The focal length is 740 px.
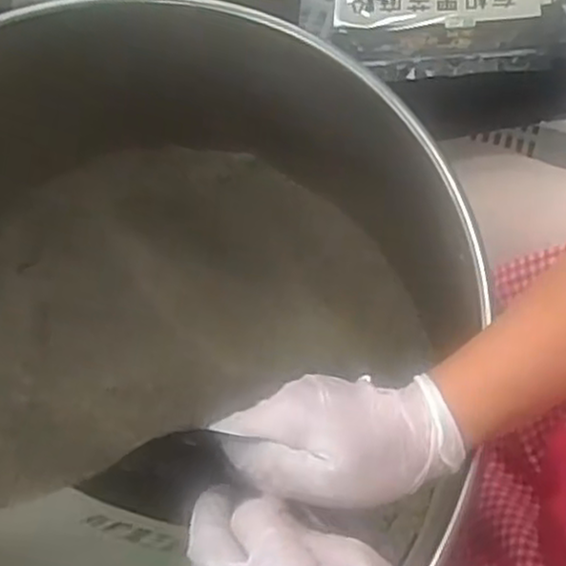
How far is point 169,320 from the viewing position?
777 mm

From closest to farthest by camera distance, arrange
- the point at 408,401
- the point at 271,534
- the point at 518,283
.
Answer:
the point at 271,534 → the point at 408,401 → the point at 518,283

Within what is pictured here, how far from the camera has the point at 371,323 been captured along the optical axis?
778mm

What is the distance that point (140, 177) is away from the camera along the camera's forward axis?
30.17 inches

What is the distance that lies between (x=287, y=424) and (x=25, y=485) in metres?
0.422

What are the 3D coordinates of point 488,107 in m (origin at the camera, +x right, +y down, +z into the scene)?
(0.165, -0.141, 0.575)

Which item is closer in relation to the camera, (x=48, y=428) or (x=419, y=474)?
(x=419, y=474)

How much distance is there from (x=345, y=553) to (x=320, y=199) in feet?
1.507

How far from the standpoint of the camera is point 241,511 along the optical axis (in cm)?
36.2

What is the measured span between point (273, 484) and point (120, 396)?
39.4 centimetres

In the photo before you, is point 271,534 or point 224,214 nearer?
point 271,534

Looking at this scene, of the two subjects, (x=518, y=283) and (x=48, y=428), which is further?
(x=48, y=428)

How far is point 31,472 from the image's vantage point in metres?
0.720

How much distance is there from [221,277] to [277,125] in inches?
7.13

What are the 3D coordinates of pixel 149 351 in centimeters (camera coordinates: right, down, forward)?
(-13.3, 6.7, 76.7)

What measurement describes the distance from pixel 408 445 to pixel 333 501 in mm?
46

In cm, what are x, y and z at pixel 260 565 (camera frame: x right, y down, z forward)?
(-1.0, 12.7, 35.0)

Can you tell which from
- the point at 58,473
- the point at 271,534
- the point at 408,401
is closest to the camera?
the point at 271,534

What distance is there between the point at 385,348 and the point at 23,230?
38.7cm

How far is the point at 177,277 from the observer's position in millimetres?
779

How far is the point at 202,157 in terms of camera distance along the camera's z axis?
0.765m

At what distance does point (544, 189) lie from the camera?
59.8 centimetres

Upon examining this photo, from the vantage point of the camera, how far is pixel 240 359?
772 mm
